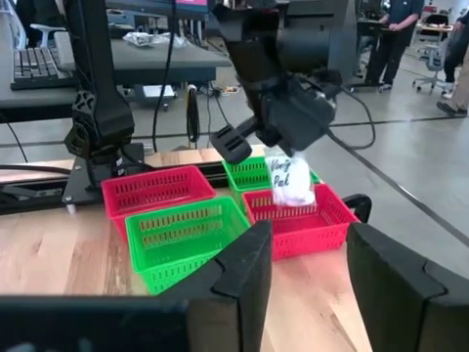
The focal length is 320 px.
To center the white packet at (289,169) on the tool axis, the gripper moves 2 mm to the right and 97 mm down.
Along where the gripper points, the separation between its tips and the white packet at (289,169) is 345 mm.
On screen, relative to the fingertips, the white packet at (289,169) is higher.
